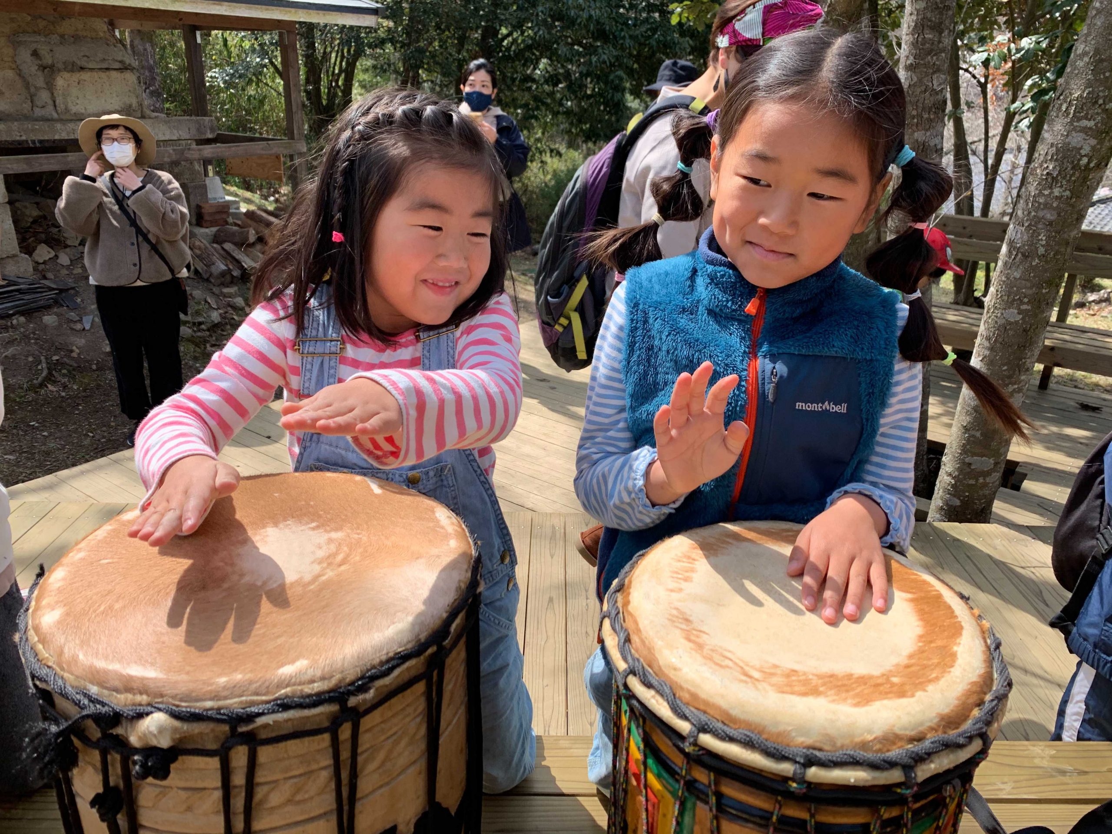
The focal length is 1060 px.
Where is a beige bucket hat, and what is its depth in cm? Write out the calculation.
Pixel: (127, 122)
Edges: (77, 129), (157, 145)
Size in the image = √((157 − 77)² + (145 − 129)²) = 82 px
True size ≈ 37.8 cm
Distance = focal length × true size / size in the image = 1060 × 37.8 / 82 = 488.6 cm
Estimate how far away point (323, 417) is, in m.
2.10
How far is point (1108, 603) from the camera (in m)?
2.51
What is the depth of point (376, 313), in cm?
247.0
